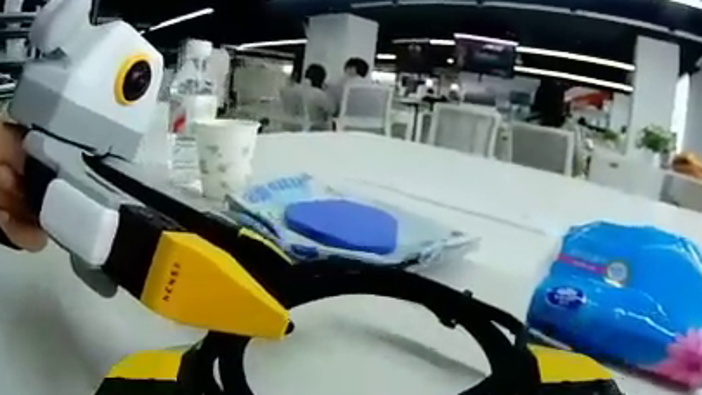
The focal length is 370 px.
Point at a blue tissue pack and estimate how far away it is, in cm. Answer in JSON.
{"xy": [624, 297], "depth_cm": 16.9}
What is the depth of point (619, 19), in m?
3.93
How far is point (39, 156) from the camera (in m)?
0.11
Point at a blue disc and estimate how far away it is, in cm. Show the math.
Position in the image: (347, 226)
Opposite edges: (284, 216), (397, 232)
Size in pixels = sqrt((397 - 284)**2 + (232 - 216)**2) = 114 px
True size ~ 10.1 cm
Distance = focal length * true size / size in pixels = 370 * 10.1 / 114 = 32.8 cm
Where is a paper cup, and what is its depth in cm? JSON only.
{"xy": [224, 141], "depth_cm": 36.3}
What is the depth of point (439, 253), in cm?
27.1
